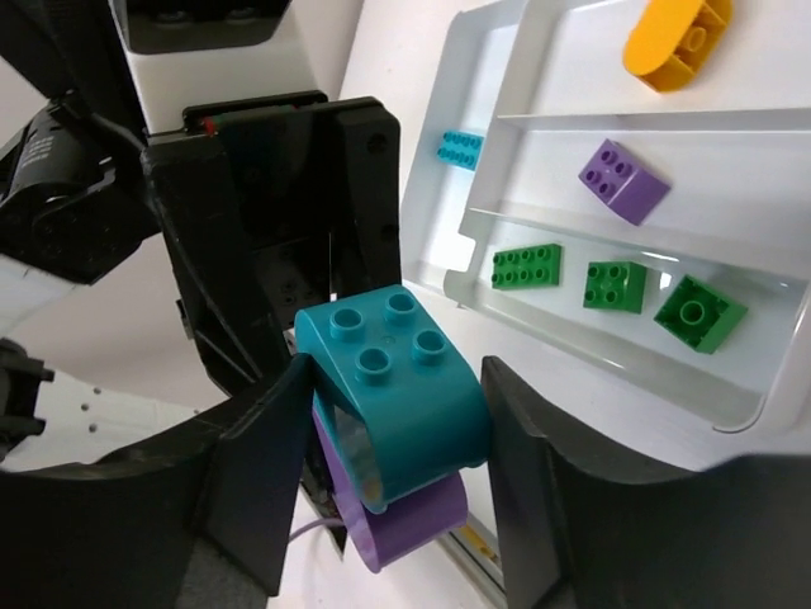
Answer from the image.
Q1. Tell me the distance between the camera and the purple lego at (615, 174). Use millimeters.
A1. 327

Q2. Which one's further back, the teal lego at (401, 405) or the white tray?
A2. white tray

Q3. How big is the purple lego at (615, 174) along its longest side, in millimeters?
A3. 54

